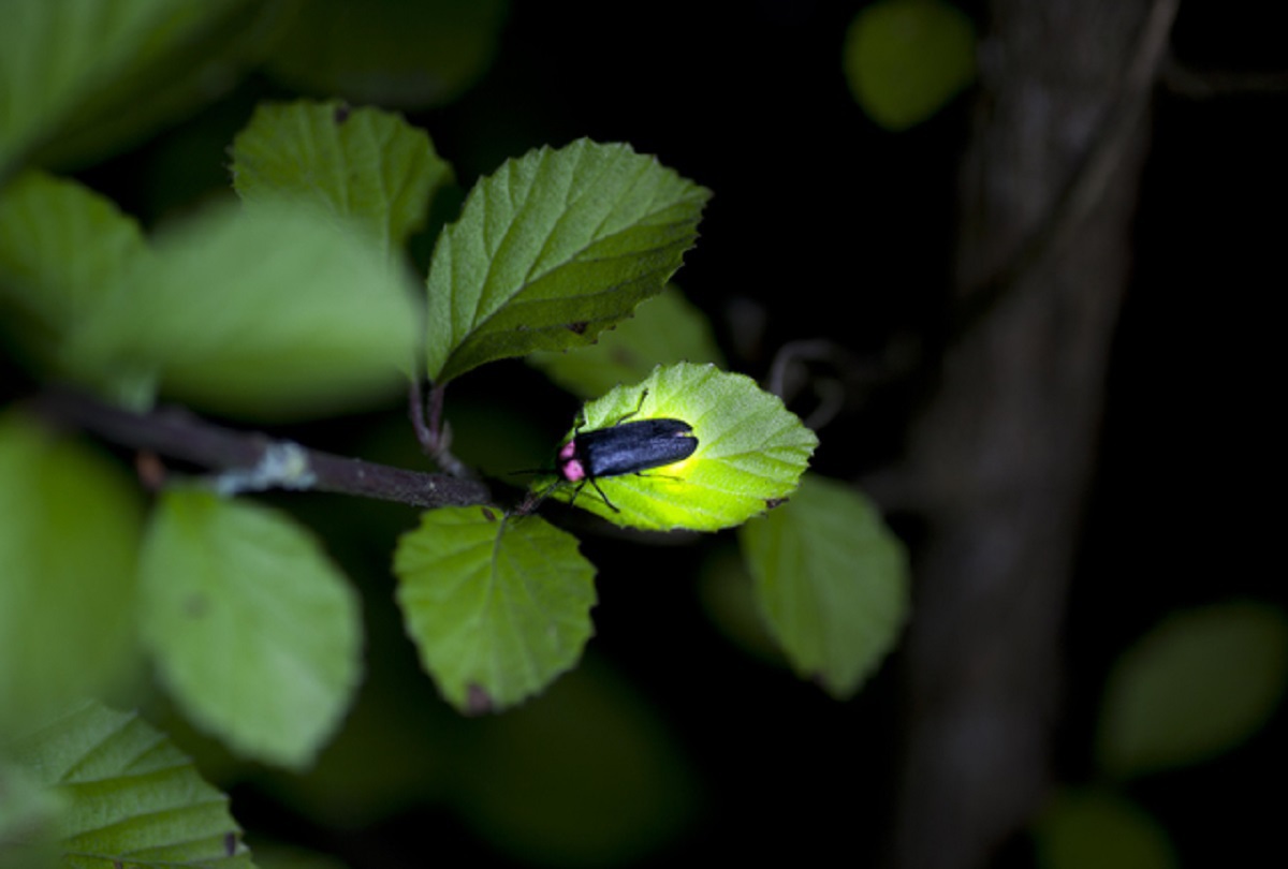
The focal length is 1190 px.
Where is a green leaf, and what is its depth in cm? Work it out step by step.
Pixel: (257, 318)
Edge pixels: (71, 336), (416, 310)
Apparent size = sqrt((416 - 71)^2 + (336 - 310)^2) = 346 px
Physical size: about 2.2 cm
Distance from the camera = focal length * physical size / apparent size = 1190 * 2.2 / 346 = 7.6 cm
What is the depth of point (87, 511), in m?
0.075
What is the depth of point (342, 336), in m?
0.076
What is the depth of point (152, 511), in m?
0.083
